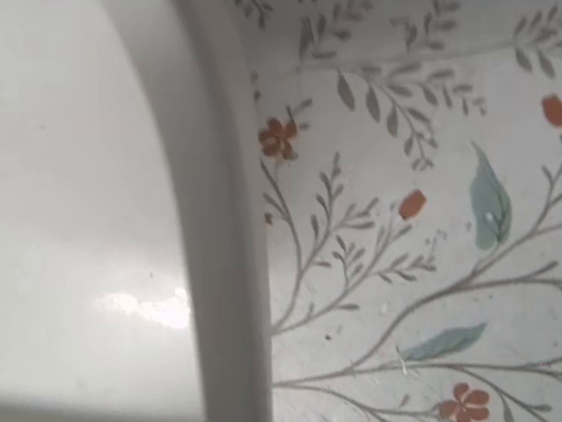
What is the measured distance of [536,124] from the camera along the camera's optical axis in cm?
17.9

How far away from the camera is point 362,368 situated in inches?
8.05

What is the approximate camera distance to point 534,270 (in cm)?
19.1

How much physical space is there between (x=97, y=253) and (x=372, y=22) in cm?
10.9

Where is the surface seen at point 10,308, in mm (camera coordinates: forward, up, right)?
(135, -22, -67)

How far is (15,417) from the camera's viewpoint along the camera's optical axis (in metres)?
0.15

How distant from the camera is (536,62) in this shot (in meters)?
0.17

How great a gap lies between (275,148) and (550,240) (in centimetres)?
9.6

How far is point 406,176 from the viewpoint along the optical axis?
18.6 centimetres

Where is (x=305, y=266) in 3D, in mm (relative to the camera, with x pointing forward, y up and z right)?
(195, -17, 8)

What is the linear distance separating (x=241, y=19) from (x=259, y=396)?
140mm

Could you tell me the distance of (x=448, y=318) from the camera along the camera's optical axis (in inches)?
7.77

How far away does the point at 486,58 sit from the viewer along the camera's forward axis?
0.573ft

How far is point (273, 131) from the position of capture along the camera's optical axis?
0.606 ft

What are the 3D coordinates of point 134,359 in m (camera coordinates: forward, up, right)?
(0.136, -0.033, -0.036)

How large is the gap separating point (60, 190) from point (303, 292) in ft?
0.33
